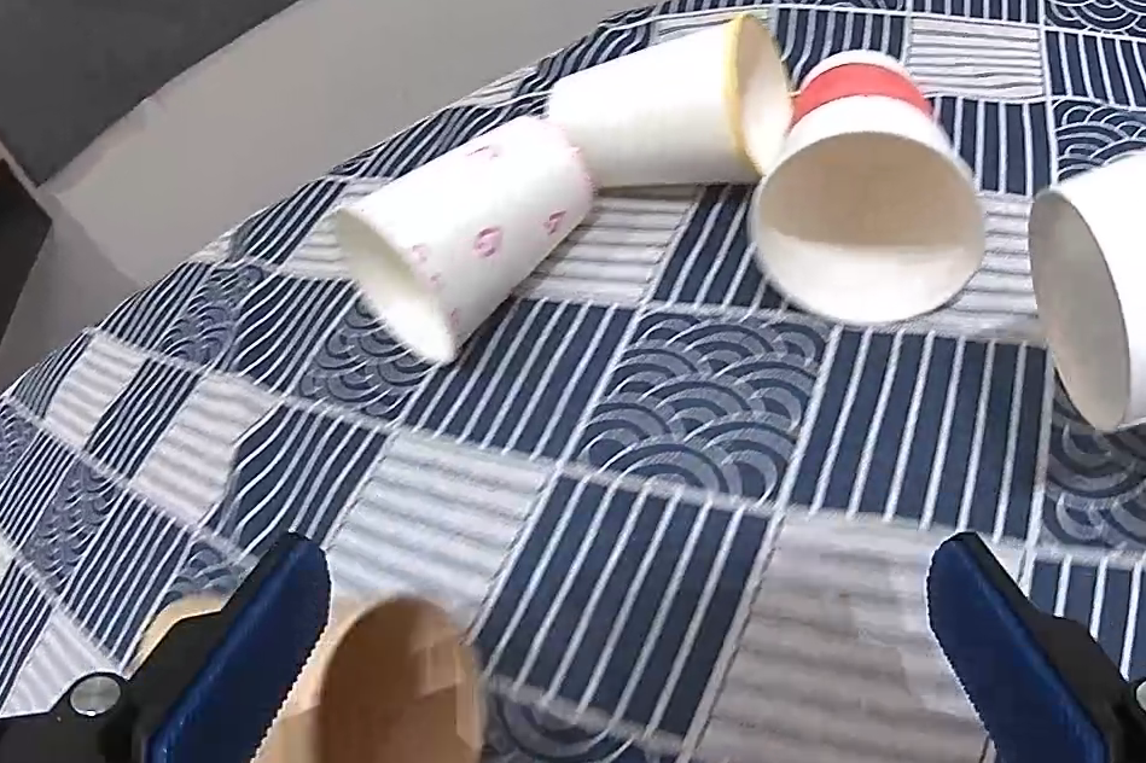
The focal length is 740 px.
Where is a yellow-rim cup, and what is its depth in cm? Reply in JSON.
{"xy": [676, 115], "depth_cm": 27.1}
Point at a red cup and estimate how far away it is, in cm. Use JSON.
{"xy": [870, 205], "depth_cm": 22.9}
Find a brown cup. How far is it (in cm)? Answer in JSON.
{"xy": [374, 724], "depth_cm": 18.9}
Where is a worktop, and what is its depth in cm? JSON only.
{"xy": [628, 465], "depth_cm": 23.4}
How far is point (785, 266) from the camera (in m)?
0.242
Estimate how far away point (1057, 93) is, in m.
0.291
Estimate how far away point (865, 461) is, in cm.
20.8
